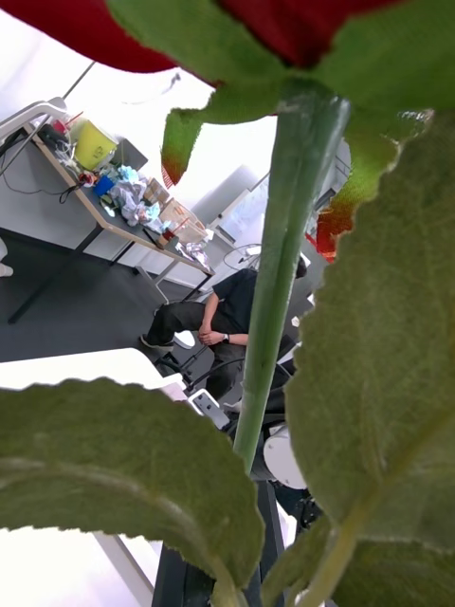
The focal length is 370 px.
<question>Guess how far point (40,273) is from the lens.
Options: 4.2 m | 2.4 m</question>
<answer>2.4 m</answer>
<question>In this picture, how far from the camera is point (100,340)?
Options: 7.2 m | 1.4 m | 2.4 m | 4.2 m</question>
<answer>2.4 m</answer>
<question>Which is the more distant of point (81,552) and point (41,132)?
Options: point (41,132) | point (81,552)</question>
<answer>point (41,132)</answer>
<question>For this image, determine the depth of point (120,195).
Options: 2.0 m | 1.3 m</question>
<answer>2.0 m</answer>
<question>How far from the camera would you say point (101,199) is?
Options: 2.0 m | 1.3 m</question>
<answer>2.0 m</answer>
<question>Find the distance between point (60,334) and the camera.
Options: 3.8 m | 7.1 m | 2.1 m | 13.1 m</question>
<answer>2.1 m</answer>
